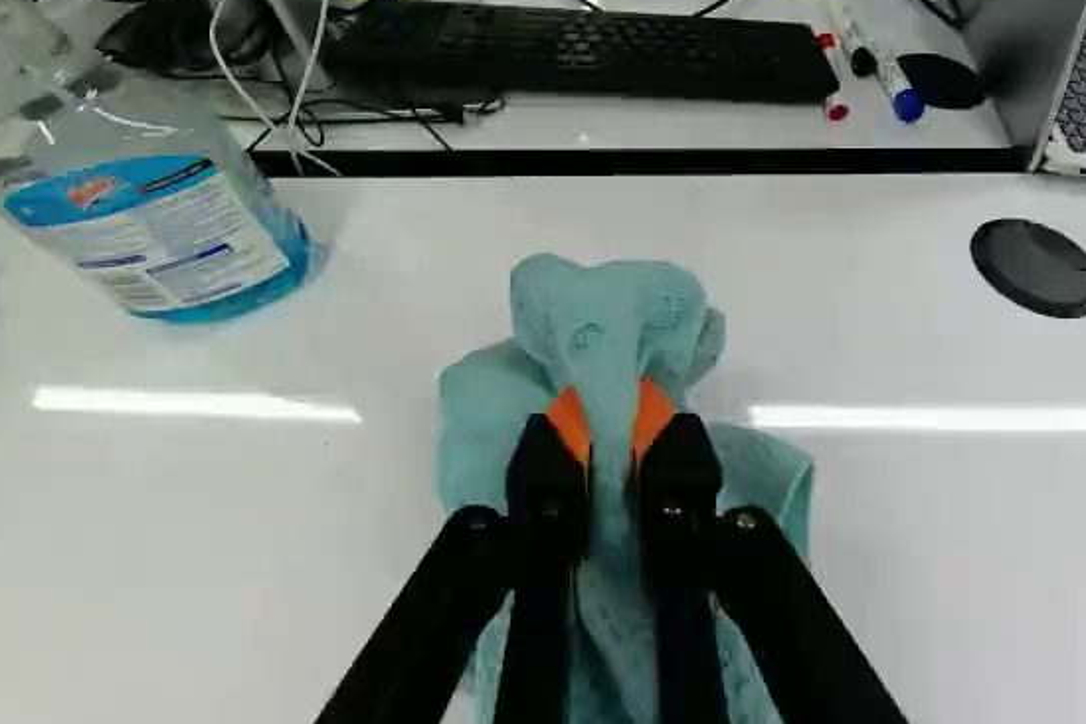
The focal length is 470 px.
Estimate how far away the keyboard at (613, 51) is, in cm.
40.9
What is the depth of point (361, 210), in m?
0.355
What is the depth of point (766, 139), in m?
0.395
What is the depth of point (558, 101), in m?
0.419
